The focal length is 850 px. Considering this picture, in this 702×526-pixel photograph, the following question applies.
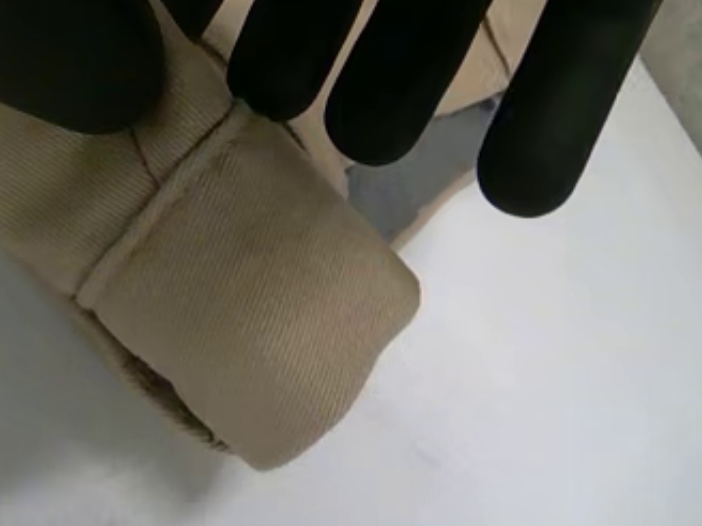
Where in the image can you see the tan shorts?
[234,291]

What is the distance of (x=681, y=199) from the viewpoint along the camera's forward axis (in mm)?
544

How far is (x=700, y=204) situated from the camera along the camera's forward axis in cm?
56.6

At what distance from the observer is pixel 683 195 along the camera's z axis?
54.9cm

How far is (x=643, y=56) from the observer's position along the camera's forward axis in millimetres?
628
